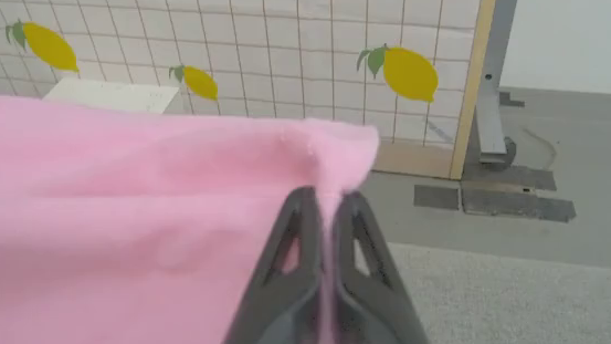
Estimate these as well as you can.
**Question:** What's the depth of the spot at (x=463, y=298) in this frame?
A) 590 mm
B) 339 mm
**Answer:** B

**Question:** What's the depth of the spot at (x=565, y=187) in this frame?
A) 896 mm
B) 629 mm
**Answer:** A

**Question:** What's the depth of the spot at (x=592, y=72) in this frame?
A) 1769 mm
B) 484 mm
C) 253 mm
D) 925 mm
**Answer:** D

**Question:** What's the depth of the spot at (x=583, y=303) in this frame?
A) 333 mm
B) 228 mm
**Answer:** A

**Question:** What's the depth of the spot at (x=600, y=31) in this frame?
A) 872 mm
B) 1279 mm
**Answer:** A

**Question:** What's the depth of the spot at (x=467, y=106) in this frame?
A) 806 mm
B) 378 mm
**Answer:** A

